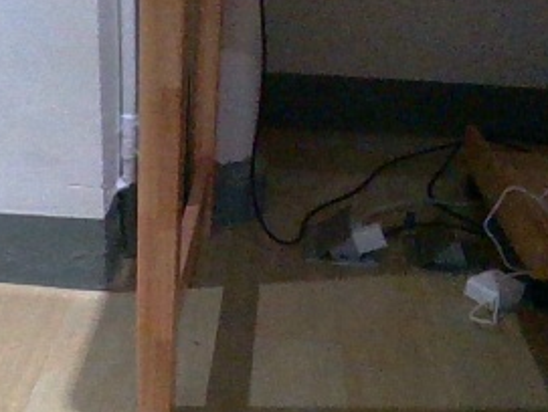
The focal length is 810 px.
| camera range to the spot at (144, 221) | 70.2 cm |
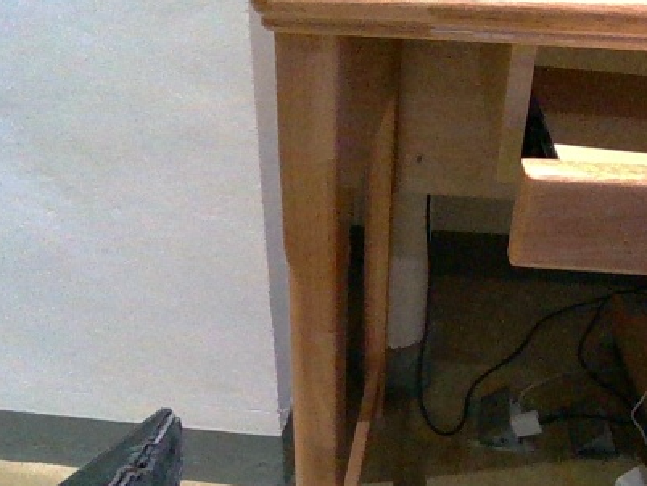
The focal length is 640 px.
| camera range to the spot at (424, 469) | 95.2 cm |
